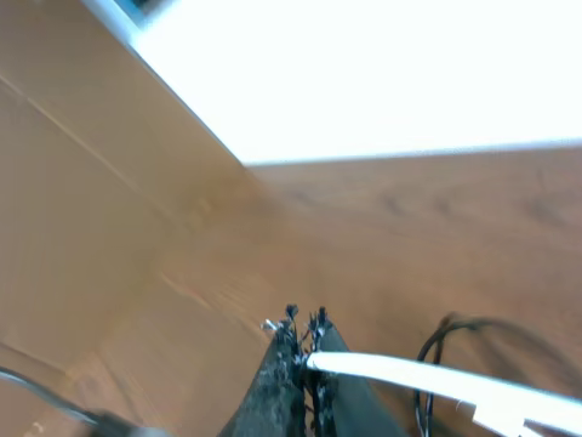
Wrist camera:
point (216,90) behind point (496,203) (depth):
33.5 cm.
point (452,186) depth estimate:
51.6 cm.
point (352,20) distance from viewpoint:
47.7 cm.
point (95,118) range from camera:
79.4 cm.
